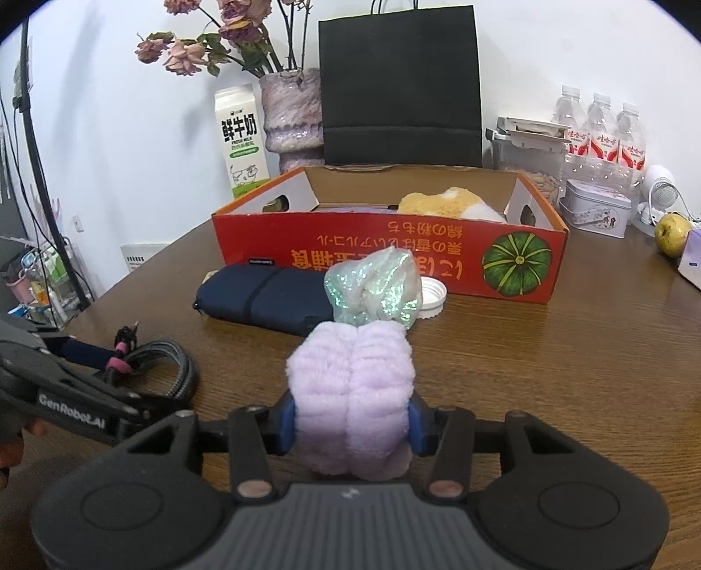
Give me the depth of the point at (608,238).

approximately 14.5 in

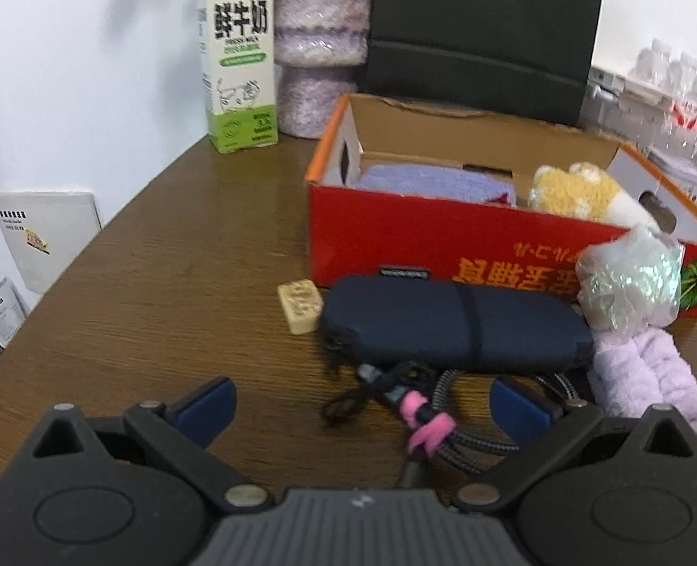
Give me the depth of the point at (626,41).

approximately 15.6 in

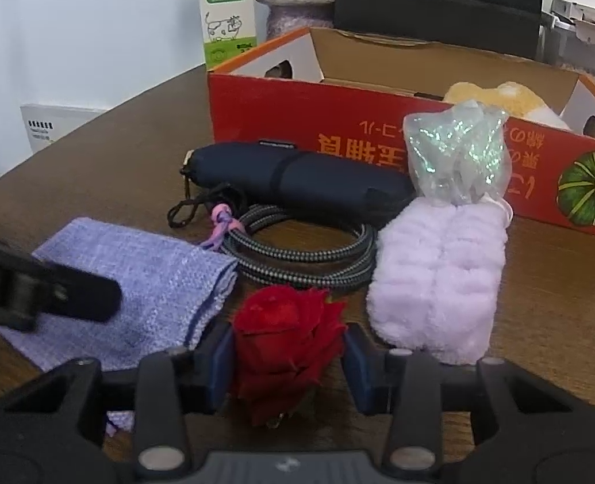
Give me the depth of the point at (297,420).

approximately 6.3 in

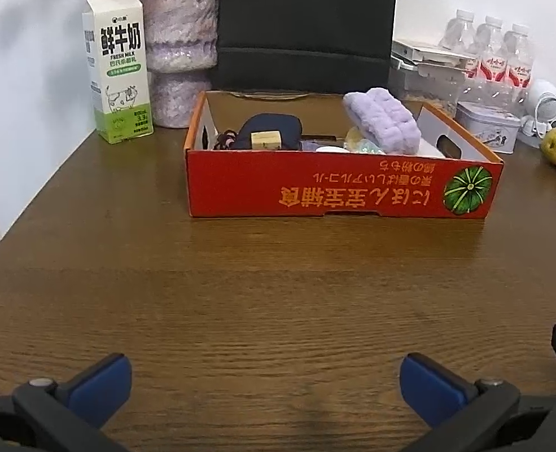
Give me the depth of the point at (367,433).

approximately 8.5 in

